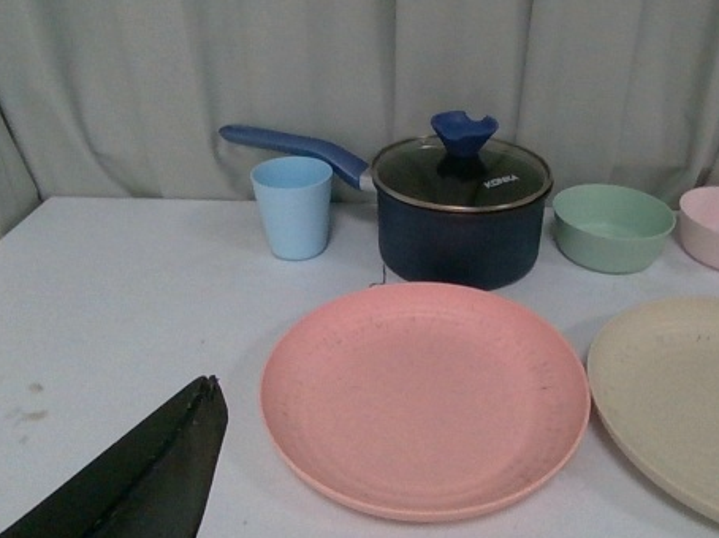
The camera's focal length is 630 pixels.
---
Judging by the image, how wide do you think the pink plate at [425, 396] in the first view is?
219 millimetres
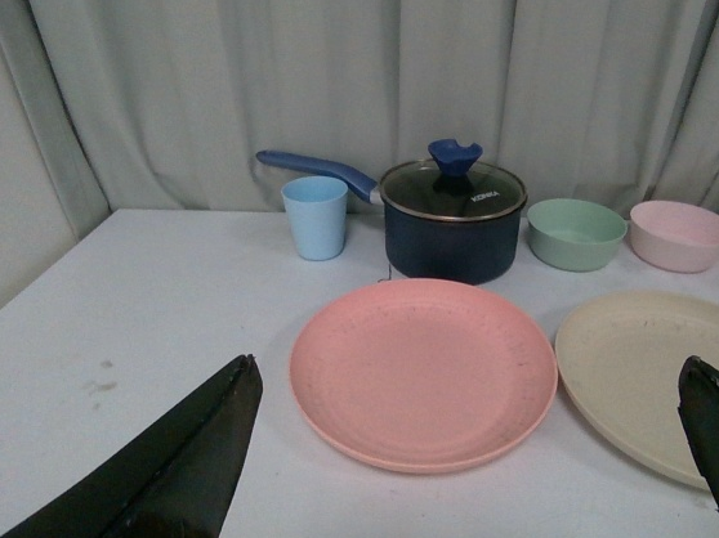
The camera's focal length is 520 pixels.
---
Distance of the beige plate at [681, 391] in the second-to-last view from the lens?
461 millimetres
